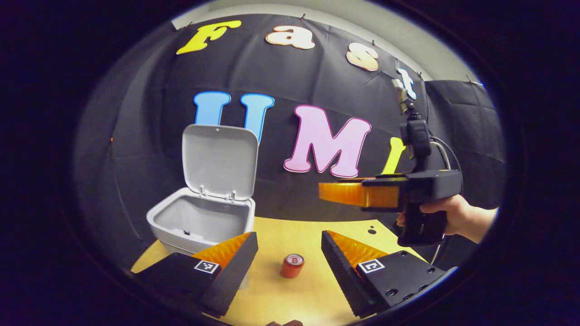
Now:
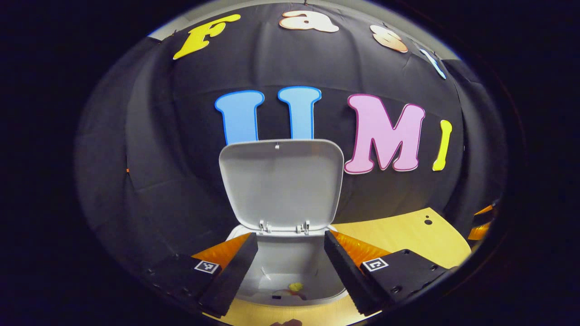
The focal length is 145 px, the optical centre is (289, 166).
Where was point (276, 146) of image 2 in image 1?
[217, 129]
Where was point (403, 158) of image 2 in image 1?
[341, 165]
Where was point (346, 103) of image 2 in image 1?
[293, 111]
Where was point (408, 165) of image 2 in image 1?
[347, 173]
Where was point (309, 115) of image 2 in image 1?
[260, 118]
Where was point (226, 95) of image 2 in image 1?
[203, 93]
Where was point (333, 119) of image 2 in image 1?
[280, 123]
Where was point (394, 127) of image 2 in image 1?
[334, 137]
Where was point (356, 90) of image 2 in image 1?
[305, 101]
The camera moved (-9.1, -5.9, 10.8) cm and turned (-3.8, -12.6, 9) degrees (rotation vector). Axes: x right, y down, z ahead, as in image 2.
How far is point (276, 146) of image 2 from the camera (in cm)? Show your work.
In image 1: (217, 129)
Lens distortion: too large to triangulate
Estimated depth ≈ 19.7 cm
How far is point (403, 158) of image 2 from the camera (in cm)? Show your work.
In image 1: (341, 165)
Lens distortion: too large to triangulate
Estimated depth ≈ 43.9 cm
